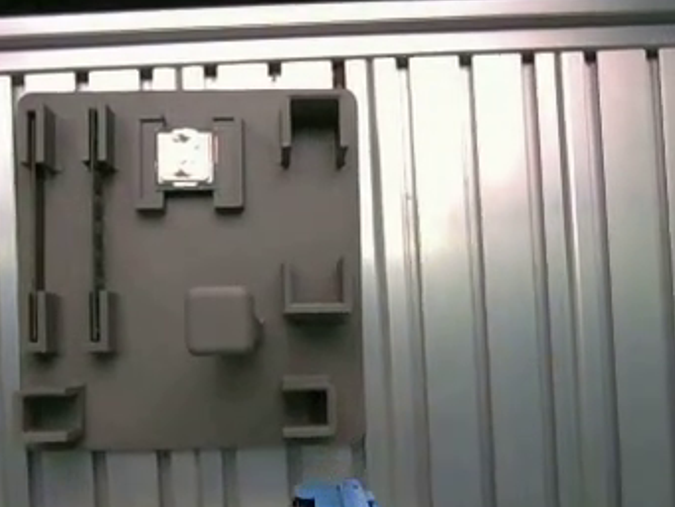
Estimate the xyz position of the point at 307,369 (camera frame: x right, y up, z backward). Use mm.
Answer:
(-18, -71, -472)

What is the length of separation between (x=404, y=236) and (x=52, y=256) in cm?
21.5

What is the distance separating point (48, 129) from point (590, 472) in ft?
1.279

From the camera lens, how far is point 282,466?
1.536ft

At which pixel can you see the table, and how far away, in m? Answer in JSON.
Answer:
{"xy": [668, 365], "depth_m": 0.494}

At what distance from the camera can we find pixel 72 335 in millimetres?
461

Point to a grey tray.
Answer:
(189, 292)

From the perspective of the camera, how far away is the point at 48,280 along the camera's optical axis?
466 millimetres

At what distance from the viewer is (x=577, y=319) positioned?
0.495 metres

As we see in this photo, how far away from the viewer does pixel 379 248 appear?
49.3 cm

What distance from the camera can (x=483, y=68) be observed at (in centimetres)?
51.2

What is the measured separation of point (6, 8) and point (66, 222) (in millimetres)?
1062

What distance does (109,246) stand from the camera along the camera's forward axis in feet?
1.549

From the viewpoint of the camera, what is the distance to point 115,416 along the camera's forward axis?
46.0 cm

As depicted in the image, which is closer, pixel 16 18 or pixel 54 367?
pixel 54 367

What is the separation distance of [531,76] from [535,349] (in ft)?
0.571

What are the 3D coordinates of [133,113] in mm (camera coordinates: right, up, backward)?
(-124, 84, -484)
